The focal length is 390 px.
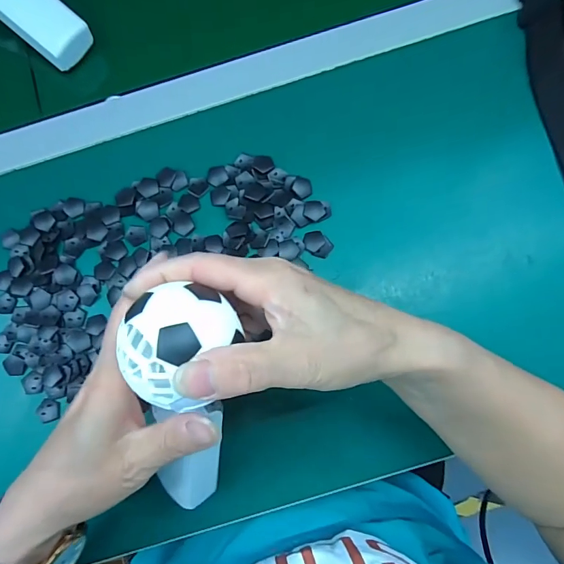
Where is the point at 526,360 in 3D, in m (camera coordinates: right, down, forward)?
(0.193, 0.065, 0.337)

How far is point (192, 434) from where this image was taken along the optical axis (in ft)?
0.58

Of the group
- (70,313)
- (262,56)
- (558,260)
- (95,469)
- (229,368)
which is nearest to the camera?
(229,368)

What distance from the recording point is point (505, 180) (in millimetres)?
364

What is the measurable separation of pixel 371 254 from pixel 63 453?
27.1 cm

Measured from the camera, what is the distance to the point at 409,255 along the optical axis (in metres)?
0.35

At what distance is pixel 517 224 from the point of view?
355 millimetres

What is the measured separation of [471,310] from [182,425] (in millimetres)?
262

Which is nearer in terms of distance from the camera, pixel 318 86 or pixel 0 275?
pixel 0 275

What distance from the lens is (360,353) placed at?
7.06 inches

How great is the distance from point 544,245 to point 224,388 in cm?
31.1

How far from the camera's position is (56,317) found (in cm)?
30.2

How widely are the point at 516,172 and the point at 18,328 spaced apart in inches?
17.59

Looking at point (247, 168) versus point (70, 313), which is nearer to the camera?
point (70, 313)

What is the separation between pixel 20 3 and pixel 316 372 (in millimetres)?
427

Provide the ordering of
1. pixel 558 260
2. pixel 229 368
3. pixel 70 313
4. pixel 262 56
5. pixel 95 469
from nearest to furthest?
1. pixel 229 368
2. pixel 95 469
3. pixel 70 313
4. pixel 558 260
5. pixel 262 56

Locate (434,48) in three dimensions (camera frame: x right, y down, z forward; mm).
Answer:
(135, -213, 391)

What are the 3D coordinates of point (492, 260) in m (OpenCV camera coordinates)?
(0.171, -0.016, 0.349)

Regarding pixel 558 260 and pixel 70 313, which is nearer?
pixel 70 313

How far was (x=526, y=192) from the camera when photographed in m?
0.36

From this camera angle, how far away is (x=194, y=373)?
0.15m

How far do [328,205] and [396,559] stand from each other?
260 mm

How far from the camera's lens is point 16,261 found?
0.31 m
